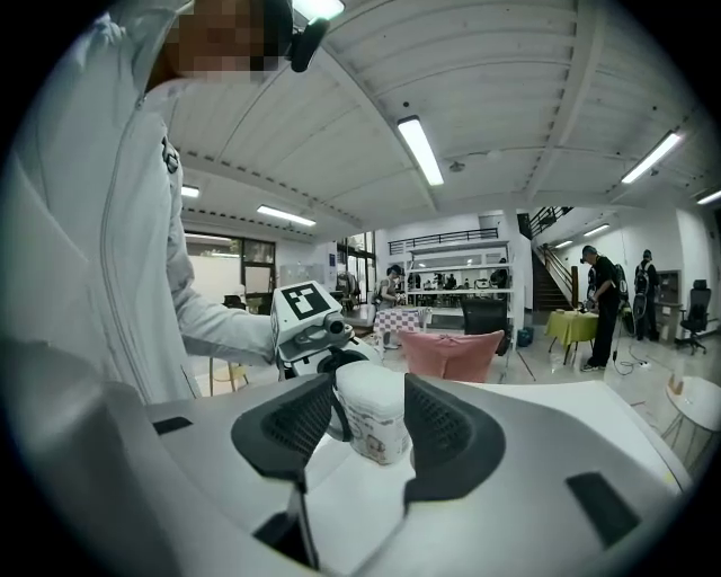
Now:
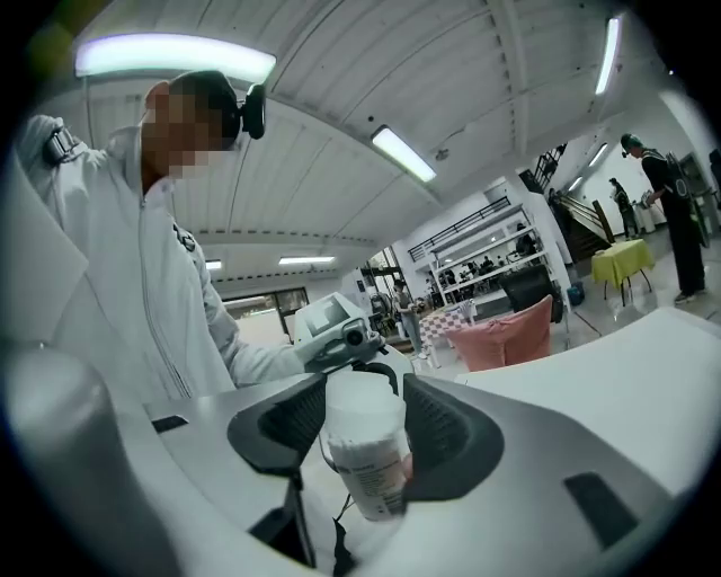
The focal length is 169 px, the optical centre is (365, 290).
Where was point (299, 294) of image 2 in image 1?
[267, 248]
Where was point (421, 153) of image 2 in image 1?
[438, 157]
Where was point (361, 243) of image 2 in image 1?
[346, 219]
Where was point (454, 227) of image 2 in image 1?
[439, 236]
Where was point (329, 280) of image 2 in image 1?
[302, 243]
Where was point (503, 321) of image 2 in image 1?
[453, 338]
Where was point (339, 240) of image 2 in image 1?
[326, 208]
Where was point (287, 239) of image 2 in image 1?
[275, 188]
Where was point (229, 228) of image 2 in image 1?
[219, 157]
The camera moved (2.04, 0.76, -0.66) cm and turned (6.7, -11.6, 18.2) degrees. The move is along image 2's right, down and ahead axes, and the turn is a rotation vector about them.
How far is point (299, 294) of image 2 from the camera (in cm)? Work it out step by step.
In image 1: (267, 248)
Lens distortion: too large to triangulate
Depth ≈ 519.8 cm
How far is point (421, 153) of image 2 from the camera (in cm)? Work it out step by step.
In image 1: (438, 157)
Lens distortion: too large to triangulate
Depth ≈ 204.3 cm
